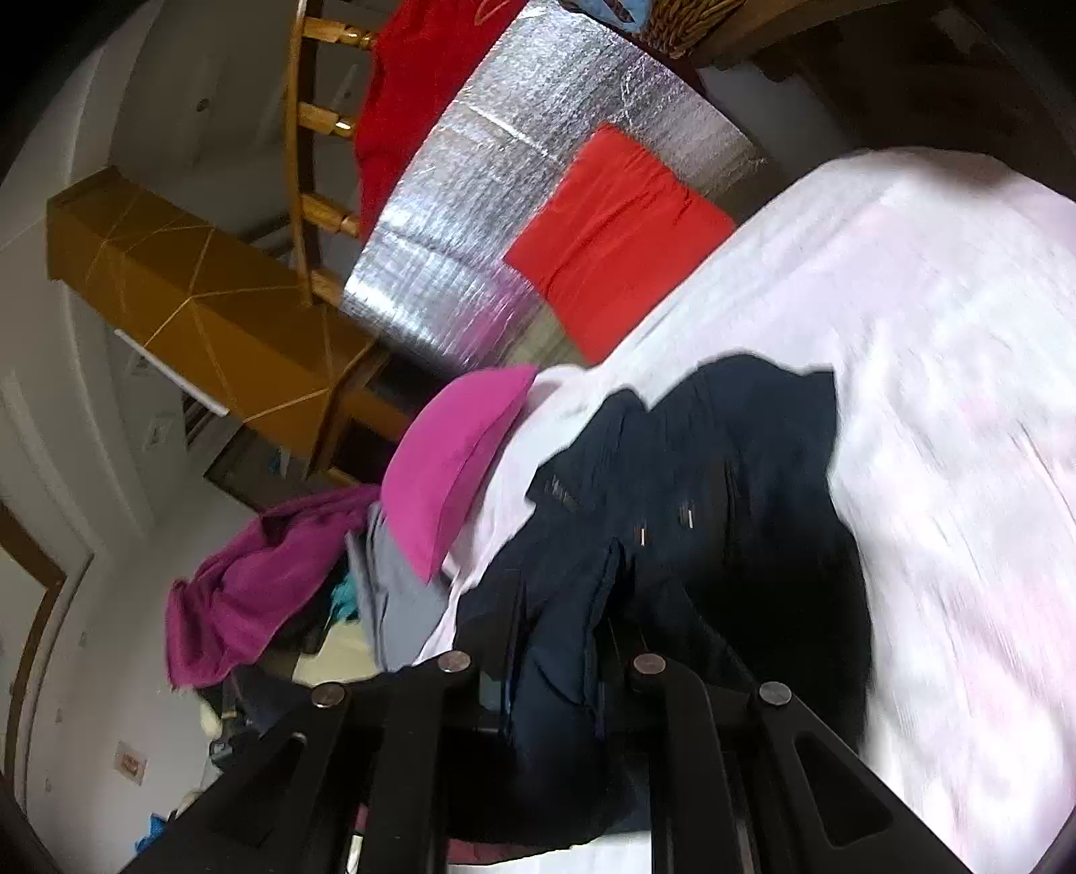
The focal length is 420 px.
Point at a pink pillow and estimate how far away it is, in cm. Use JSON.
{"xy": [442, 459], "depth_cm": 64.7}
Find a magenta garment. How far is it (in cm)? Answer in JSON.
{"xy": [222, 617], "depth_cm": 67.6}
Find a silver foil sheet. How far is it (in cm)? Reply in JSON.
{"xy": [431, 277], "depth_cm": 92.9}
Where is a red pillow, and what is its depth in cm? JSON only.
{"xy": [618, 234], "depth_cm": 66.0}
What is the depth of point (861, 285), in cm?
25.3
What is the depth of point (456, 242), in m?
0.860
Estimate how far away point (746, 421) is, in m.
0.252
